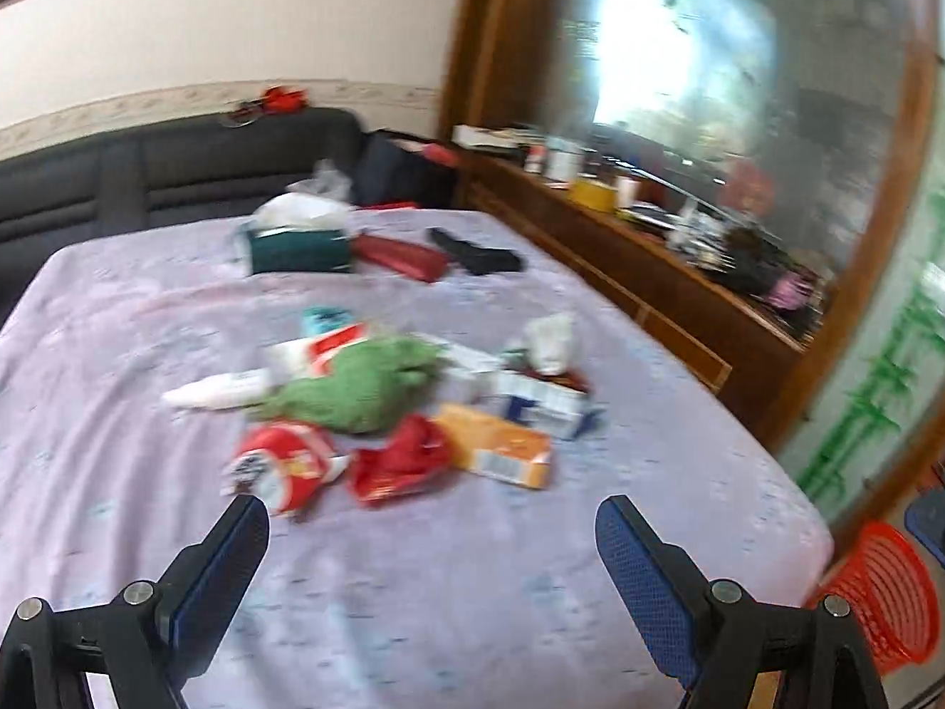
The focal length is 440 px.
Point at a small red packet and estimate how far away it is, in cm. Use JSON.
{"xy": [283, 462], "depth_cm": 29.7}
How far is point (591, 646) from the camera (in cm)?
24.2
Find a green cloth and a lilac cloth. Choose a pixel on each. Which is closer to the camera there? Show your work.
Green cloth: at (378, 378), depth ≈ 34.6 cm
Lilac cloth: at (437, 661), depth ≈ 22.6 cm
Compare the depths: 22.6 < 34.6
Closer to the camera: lilac cloth
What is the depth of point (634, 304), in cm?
79.4
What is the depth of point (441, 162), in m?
1.34
